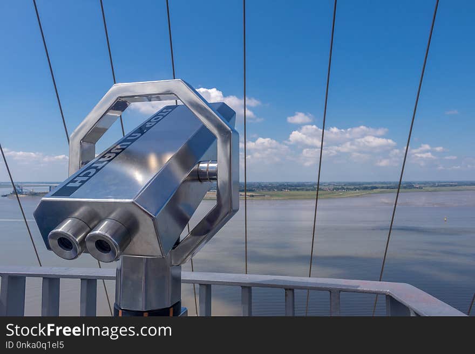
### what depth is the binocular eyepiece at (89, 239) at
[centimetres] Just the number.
94.9

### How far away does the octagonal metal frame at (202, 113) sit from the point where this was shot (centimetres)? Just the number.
110.7

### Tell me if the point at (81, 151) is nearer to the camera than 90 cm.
no

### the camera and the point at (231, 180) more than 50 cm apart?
yes

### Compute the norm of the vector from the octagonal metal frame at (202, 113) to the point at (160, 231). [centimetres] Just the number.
30.2

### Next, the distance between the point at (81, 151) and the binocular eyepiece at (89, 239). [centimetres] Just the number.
40.8

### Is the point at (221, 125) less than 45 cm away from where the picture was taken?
no

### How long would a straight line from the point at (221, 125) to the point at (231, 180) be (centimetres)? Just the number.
12.9

